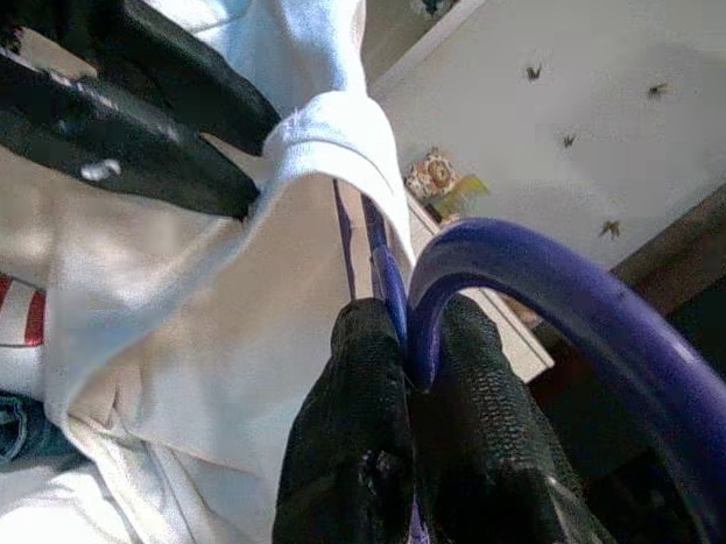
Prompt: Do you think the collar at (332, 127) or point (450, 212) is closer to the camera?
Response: The collar at (332, 127) is the nearer one.

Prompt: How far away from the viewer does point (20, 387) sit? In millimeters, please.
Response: I'd say 224 millimeters.

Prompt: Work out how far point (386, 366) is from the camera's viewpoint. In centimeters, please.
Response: Approximately 6.8 centimeters.

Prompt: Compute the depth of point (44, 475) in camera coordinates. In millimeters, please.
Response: Looks like 218 millimeters.

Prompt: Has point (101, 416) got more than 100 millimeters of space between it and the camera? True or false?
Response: true

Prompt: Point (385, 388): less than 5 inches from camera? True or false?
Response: true

